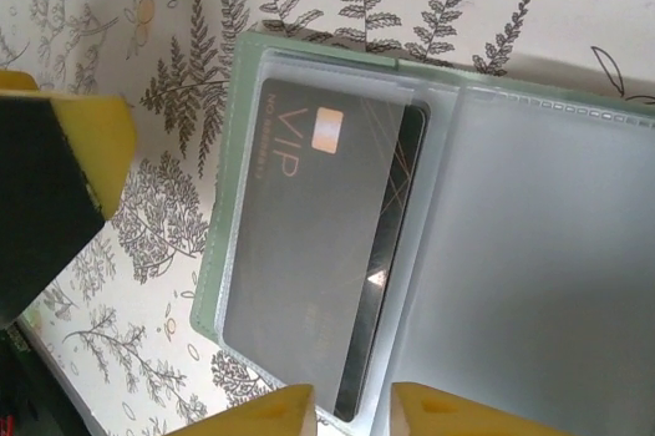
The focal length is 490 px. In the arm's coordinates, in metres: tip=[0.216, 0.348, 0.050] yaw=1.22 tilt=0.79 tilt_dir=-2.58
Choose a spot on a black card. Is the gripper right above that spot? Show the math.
Black card: at (320, 272)
Where the gripper would land: (430, 368)
Offset right in the picture ~ -0.033 m
Offset up in the picture ~ 0.022 m
Picture right, in the arm's axes = (cos(yaw), sin(yaw)) = (cos(1.22), sin(1.22)) = (0.344, 0.939)
Picture up, in the arm's axes = (-sin(yaw), cos(yaw)) = (-0.939, 0.344)
Move = offset right * picture right + offset up * picture up = -0.033 * (0.344, 0.939) + 0.022 * (-0.939, 0.344) = (-0.032, -0.023) m
New position = tip + move = (0.216, 0.348) + (-0.032, -0.023) = (0.184, 0.325) m
Length of the move = sqrt((-0.032)**2 + (-0.023)**2) = 0.039 m
Lined up (within 0.02 m)? 0.039 >= 0.02, so no
